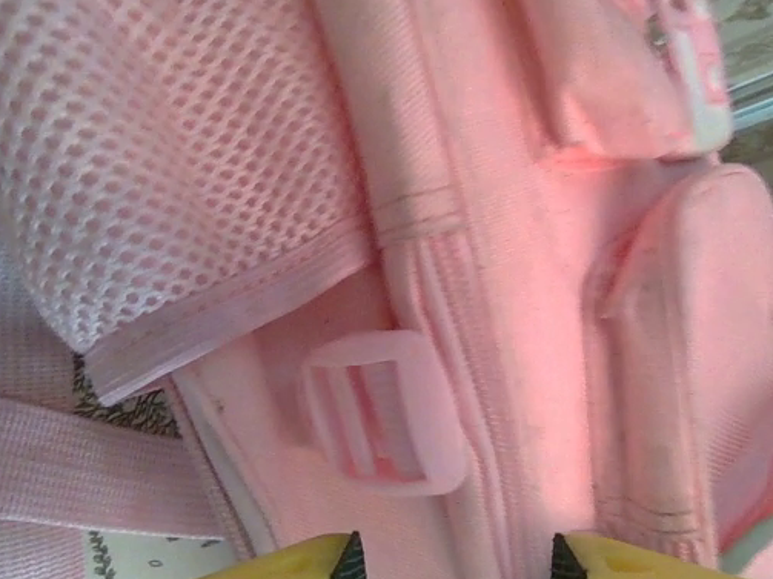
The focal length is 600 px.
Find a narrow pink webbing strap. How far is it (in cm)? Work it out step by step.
Pixel: (33, 464)
Edges: (81, 527), (93, 422)
Apparent size = sqrt((93 - 81)^2 + (527 - 422)^2) = 106 px
Actual size ≈ 2.5 cm
Distance from the camera = focal length * actual size / apparent size = 600 * 2.5 / 106 = 14.2 cm
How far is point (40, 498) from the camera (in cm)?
13.6
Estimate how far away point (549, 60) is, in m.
0.116
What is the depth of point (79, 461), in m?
0.143
